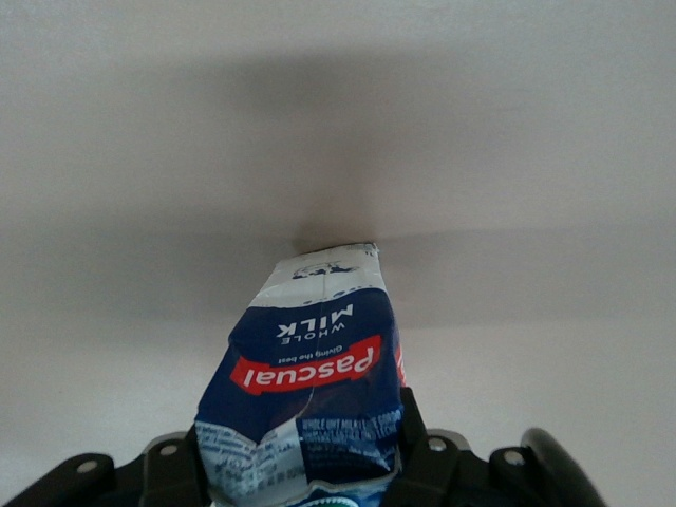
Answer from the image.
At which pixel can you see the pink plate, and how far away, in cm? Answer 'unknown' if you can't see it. unknown
